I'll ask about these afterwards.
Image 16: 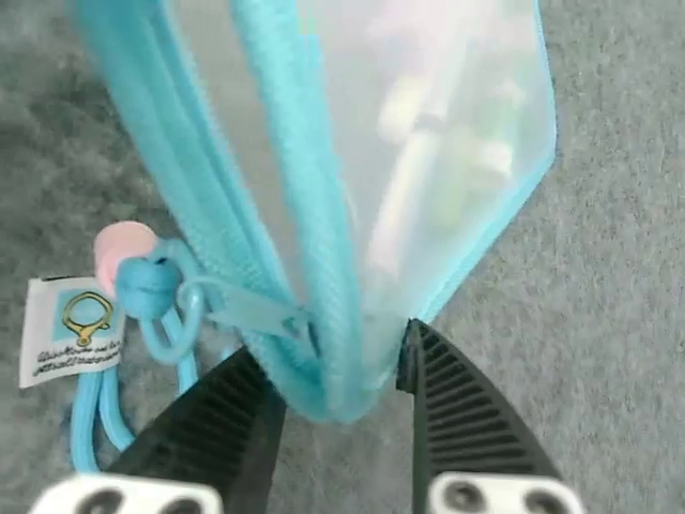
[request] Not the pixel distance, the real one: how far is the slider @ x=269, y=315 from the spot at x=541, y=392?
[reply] The slider @ x=269, y=315 and the spot at x=541, y=392 are 199 mm apart.
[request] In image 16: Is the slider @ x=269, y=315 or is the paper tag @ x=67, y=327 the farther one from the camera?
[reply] As for the slider @ x=269, y=315 and the paper tag @ x=67, y=327, the farther away is the paper tag.
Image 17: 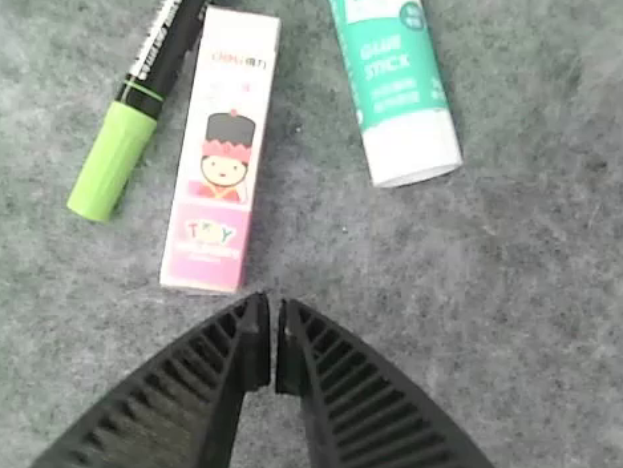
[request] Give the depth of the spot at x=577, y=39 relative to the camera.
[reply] Relative to the camera, the spot at x=577, y=39 sits at a depth of 143 mm.
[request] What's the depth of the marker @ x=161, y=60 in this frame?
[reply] Seen from the camera, the marker @ x=161, y=60 lies at a depth of 128 mm.
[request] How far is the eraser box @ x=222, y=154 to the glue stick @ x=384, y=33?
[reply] From the eraser box @ x=222, y=154 to the glue stick @ x=384, y=33 it is 42 mm.
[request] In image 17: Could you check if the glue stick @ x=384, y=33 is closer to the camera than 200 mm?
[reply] yes
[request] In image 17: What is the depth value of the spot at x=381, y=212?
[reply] The spot at x=381, y=212 is at a depth of 137 mm.
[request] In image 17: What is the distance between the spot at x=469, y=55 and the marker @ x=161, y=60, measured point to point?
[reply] The 3D distance between the spot at x=469, y=55 and the marker @ x=161, y=60 comes to 71 mm.
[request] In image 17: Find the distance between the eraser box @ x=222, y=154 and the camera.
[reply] The eraser box @ x=222, y=154 is at a depth of 121 mm.
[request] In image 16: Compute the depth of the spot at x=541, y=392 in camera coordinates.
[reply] The camera sees the spot at x=541, y=392 at a depth of 252 mm.
